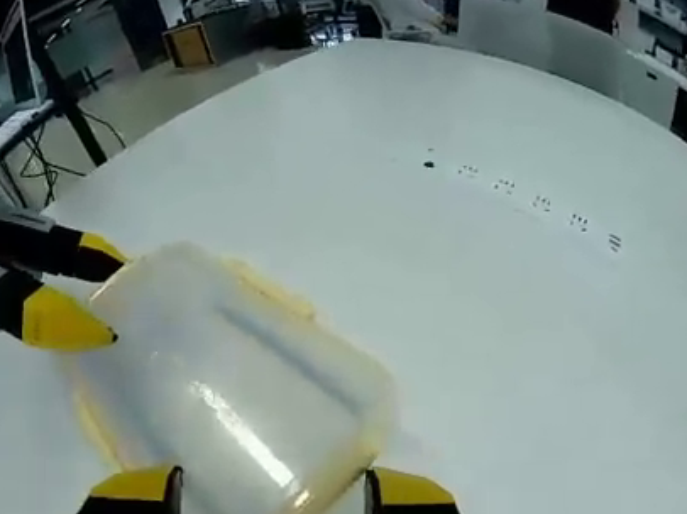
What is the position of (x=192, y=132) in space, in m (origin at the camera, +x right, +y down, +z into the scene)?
(-0.236, -0.211, 0.521)

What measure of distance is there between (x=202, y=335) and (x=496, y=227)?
0.250 meters

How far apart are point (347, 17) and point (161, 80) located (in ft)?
8.721

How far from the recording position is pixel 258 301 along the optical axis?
21.2 centimetres

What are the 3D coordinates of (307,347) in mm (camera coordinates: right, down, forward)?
(-20, 51, 194)

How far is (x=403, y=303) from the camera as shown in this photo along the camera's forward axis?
24.4 centimetres

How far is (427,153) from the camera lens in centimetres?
38.5

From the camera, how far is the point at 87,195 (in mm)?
433

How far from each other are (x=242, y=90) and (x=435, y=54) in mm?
455

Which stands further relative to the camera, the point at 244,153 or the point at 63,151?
the point at 63,151

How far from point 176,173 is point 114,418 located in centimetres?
34.2

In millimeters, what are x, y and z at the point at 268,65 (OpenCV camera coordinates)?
(-717, -2160, 3494)

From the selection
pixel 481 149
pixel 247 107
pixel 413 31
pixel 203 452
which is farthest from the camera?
pixel 413 31

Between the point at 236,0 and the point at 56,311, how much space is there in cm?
529.4

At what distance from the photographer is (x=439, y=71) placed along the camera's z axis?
2.044ft

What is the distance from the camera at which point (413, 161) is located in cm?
37.4

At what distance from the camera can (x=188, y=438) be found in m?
0.157

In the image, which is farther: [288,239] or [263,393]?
[288,239]

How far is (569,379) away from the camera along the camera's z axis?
0.190 meters

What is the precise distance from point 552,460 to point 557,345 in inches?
3.09

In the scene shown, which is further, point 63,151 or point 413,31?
point 63,151

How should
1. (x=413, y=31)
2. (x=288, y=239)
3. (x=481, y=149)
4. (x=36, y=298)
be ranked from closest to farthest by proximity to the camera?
(x=36, y=298)
(x=288, y=239)
(x=481, y=149)
(x=413, y=31)

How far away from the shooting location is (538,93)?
0.547 m
